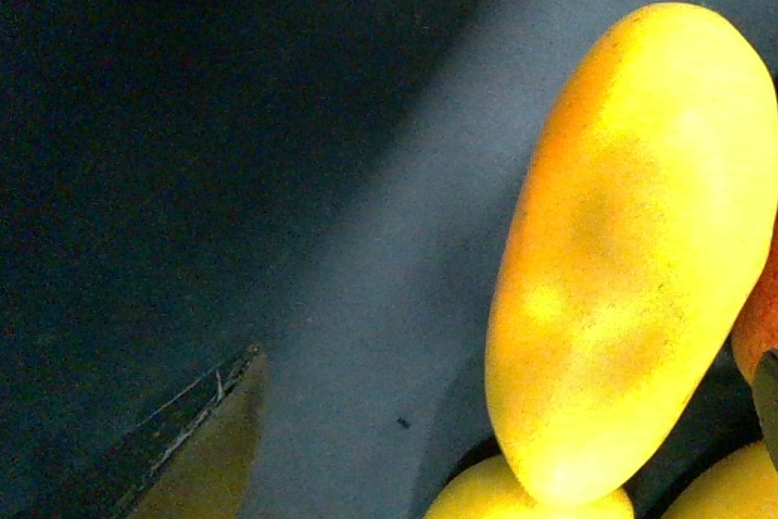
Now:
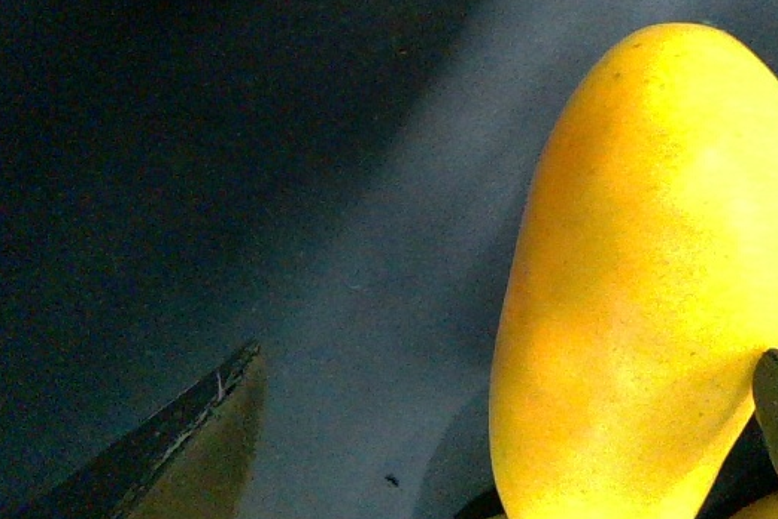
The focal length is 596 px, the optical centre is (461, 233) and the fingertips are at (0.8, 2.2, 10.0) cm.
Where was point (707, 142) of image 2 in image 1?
[686, 103]
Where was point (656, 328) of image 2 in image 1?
[630, 264]
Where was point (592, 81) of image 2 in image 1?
[591, 53]
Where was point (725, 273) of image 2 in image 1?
[695, 216]
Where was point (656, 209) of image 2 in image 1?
[637, 160]
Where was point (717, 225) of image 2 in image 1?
[690, 175]
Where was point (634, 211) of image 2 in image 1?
[618, 161]
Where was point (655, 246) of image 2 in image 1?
[634, 192]
